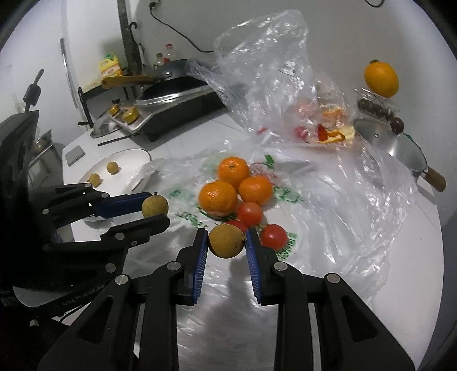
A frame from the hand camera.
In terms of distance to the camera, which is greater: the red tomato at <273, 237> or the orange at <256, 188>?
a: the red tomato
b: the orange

b

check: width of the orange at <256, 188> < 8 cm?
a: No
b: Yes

b

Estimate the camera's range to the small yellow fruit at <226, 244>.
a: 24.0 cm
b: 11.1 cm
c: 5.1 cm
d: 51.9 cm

b

